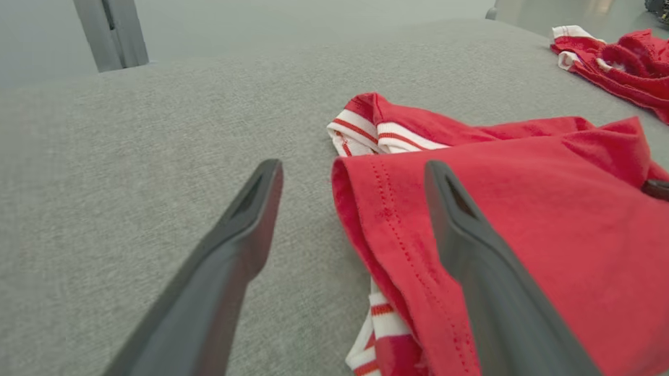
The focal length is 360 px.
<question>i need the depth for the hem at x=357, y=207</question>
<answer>Close to 16.3 cm.</answer>
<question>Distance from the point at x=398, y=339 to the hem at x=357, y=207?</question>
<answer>It's about 5.6 cm.</answer>
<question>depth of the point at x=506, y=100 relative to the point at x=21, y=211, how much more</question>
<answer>That's about 12.6 cm.</answer>
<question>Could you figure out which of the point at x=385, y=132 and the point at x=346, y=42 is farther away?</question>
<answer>I'd go with the point at x=346, y=42.</answer>
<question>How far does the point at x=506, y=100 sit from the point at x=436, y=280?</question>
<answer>It comes to 22.3 cm.</answer>
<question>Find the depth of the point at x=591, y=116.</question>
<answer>About 29.8 cm from the camera.</answer>
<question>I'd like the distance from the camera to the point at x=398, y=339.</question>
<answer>Maybe 14.2 cm.</answer>
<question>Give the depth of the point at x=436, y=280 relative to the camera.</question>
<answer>14.6 cm.</answer>
